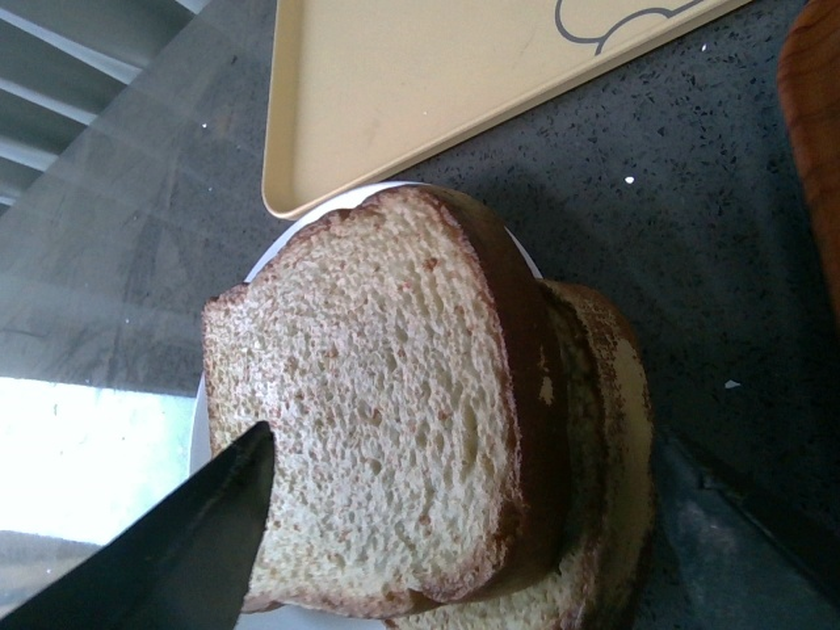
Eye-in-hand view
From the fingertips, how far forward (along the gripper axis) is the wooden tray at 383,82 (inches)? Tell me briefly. Around 8.8 in forward.
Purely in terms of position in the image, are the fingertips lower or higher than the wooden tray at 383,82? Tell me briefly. The fingertips are lower in the image.
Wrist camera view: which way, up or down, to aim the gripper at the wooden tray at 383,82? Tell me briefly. Up, in the camera frame.
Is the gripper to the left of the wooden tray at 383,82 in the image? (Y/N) N
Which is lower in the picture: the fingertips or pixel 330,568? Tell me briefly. In the picture, pixel 330,568 appears lower than the fingertips.
